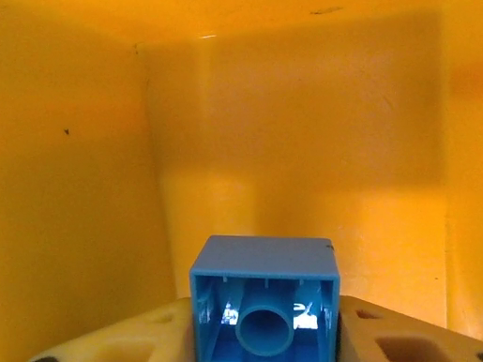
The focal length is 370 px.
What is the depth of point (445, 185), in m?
0.12
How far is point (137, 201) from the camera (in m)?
0.12
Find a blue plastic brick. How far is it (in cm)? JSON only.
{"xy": [266, 291], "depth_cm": 7.9}
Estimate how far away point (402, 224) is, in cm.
12.3
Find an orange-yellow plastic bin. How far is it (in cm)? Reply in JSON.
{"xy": [160, 102], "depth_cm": 12.5}
